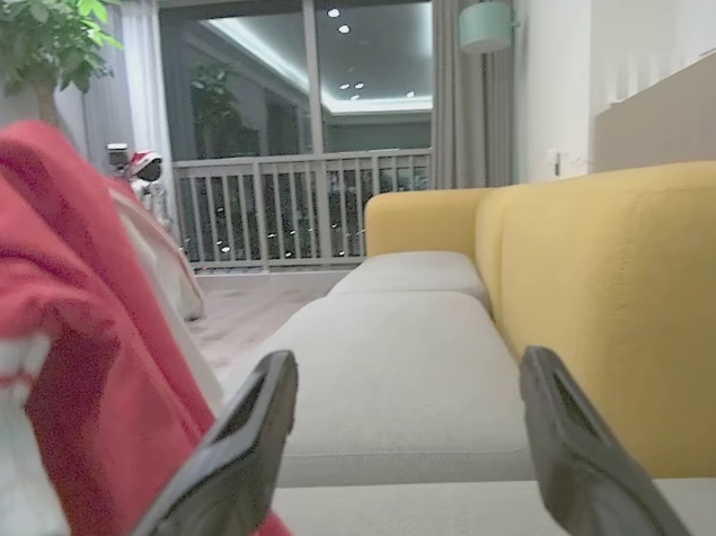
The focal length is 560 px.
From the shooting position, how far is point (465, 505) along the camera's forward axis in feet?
1.578

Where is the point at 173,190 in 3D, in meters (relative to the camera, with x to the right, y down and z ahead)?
(-1.414, -0.584, 4.459)

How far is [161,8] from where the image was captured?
172.41 inches

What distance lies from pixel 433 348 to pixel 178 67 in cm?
413.9

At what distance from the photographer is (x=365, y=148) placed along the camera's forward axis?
4.312 meters

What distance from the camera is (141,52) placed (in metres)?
4.238

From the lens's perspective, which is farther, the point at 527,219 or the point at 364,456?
the point at 527,219

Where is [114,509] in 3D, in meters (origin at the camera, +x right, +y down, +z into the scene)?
(-0.084, 0.083, 0.190)

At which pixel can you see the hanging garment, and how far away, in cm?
[50,340], 17.2 cm

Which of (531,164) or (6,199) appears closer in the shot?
(6,199)

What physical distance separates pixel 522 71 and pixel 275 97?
6.209 feet

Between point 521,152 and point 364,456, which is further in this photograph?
point 521,152

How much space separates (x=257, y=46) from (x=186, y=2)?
578 mm

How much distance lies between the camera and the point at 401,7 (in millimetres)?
4164

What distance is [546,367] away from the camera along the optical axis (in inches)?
3.77

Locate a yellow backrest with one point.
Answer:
(660,305)

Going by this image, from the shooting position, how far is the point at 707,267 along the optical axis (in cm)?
58.6

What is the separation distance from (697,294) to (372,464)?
434 mm

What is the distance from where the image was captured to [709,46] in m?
1.541
